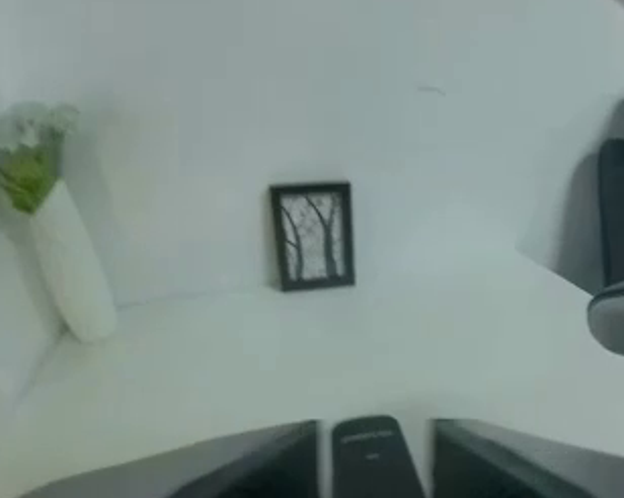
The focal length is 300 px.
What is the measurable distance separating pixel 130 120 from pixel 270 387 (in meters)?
0.363

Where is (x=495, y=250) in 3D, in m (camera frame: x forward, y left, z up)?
(0.515, -0.347, 0.002)

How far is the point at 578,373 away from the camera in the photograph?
0.237m

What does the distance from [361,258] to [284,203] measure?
0.489 feet

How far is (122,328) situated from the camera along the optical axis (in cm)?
39.7

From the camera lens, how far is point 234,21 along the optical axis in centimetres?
33.8

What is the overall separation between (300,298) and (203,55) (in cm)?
34.5

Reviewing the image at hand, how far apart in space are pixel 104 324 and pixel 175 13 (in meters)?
0.404

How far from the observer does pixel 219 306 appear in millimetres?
434

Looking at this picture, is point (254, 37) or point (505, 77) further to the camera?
point (505, 77)

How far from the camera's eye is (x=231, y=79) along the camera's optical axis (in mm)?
366

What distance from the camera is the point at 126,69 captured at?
1.114ft

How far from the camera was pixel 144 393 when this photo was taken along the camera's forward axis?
0.296 m

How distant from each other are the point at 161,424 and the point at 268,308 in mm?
201

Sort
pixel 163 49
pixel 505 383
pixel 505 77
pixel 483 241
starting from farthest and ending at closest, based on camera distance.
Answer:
1. pixel 483 241
2. pixel 505 77
3. pixel 163 49
4. pixel 505 383

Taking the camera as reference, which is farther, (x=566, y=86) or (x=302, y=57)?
(x=566, y=86)

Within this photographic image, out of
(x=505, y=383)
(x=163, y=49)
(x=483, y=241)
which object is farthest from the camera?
(x=483, y=241)

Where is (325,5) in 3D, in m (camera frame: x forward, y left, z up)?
(0.343, -0.004, 0.315)

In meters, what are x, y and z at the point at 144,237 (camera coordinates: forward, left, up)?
(0.420, 0.236, 0.018)

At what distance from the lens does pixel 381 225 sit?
466 millimetres

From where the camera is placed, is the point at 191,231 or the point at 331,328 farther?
the point at 191,231

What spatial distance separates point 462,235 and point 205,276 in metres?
0.429

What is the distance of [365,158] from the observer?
42.8cm
